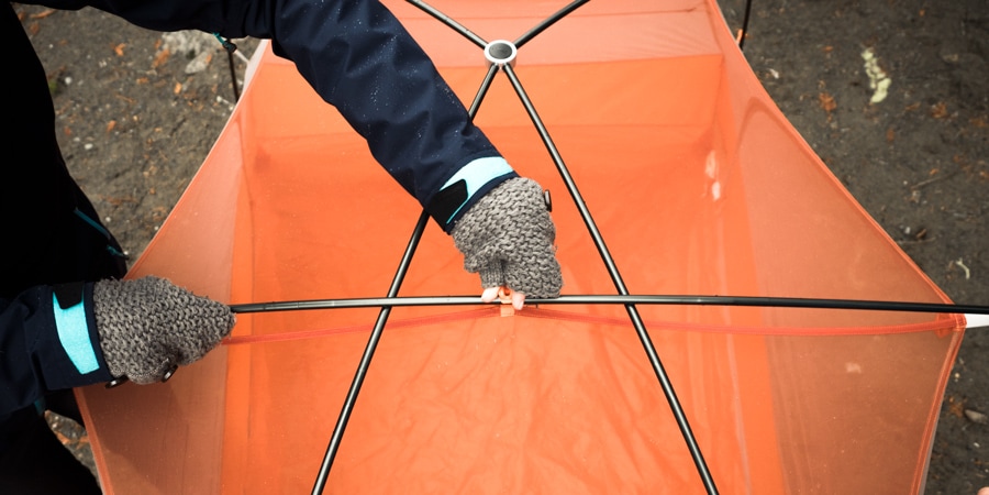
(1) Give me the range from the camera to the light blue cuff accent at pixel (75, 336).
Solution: Estimated at 42.9 in.
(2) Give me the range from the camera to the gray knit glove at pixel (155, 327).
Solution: Estimated at 43.6 in.
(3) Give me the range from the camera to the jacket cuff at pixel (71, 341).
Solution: Estimated at 42.9 in.
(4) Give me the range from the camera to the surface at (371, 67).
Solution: Estimated at 45.3 in.
